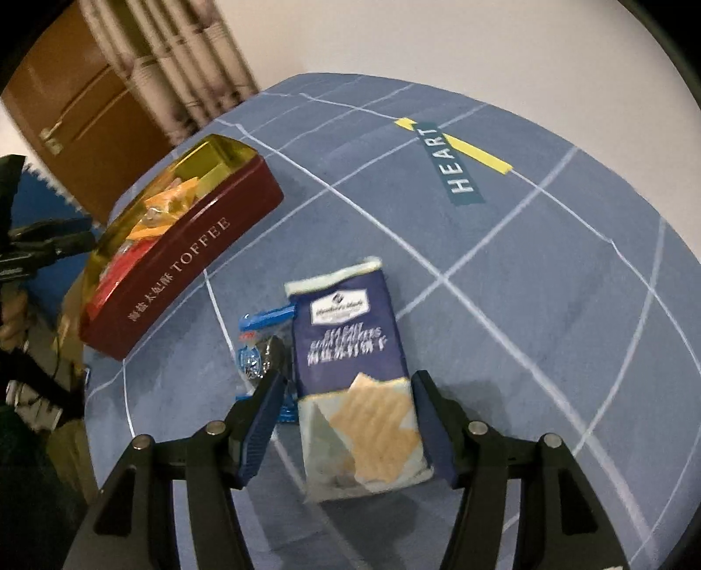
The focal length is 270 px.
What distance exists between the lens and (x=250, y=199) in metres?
0.196

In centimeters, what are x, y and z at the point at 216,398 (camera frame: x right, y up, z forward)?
(-8.0, -5.9, 14.6)

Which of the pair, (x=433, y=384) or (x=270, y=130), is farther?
(x=270, y=130)

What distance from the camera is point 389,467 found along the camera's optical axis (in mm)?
89

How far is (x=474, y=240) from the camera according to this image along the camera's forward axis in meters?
0.153

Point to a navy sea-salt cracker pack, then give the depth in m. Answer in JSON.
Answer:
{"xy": [351, 351], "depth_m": 0.113}

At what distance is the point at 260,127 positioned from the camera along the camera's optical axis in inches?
13.28

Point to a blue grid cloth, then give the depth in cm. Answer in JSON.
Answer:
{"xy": [548, 285], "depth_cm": 12.6}

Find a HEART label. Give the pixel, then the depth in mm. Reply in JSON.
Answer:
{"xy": [456, 162], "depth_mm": 191}

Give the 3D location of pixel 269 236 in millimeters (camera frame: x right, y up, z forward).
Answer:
(-60, 53, 200)

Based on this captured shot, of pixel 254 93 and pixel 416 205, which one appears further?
pixel 254 93

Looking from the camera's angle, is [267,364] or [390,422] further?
[267,364]

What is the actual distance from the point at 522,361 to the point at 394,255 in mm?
97

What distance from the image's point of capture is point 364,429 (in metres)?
0.096

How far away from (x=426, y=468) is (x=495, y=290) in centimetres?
10.0

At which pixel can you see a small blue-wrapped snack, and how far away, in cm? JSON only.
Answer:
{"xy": [259, 351], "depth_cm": 13.5}

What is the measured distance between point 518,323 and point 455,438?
0.087 meters

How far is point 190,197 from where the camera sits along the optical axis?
0.219 m

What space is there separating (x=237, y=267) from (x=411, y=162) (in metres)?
0.168

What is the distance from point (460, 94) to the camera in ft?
0.839

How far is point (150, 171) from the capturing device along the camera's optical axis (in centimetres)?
44.3
